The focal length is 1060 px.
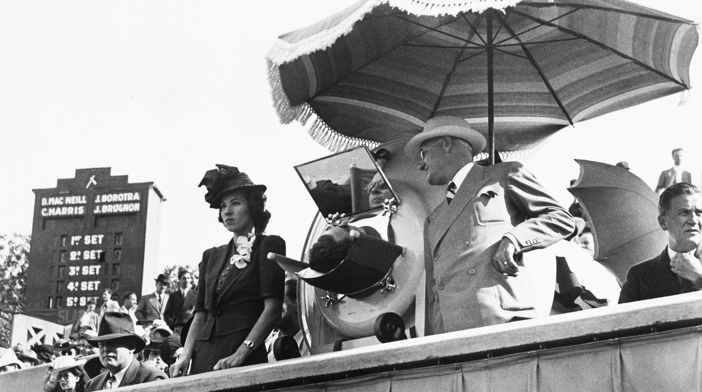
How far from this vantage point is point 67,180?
117 ft

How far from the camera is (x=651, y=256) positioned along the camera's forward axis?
7.46 metres

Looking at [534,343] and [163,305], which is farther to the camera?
[163,305]

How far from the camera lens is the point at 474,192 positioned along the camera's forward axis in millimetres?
5586

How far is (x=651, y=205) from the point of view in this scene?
7.50 m

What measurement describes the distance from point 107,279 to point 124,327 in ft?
82.1

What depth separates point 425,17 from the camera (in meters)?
6.84

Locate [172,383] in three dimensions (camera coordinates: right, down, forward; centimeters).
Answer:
(-100, 105, 591)

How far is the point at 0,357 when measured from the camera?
45.3 feet

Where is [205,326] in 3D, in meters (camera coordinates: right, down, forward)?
(-0.87, 0.79, 6.36)

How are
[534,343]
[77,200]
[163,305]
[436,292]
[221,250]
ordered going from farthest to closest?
[77,200] > [163,305] > [221,250] > [436,292] > [534,343]

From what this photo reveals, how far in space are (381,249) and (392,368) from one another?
42.9 inches

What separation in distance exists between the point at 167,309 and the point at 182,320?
1729mm

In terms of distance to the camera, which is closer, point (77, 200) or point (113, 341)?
point (113, 341)

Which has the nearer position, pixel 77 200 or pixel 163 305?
pixel 163 305

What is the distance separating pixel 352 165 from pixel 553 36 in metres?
1.62

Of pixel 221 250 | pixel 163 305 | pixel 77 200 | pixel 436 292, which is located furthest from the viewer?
pixel 77 200

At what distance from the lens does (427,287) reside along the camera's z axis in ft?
19.3

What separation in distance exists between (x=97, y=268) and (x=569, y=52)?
90.4 ft

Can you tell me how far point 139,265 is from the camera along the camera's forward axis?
32.0 meters

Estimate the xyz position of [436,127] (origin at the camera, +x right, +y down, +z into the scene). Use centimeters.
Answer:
(48, -38, 590)

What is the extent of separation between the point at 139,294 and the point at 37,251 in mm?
4989

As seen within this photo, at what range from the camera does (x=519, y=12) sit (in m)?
6.79
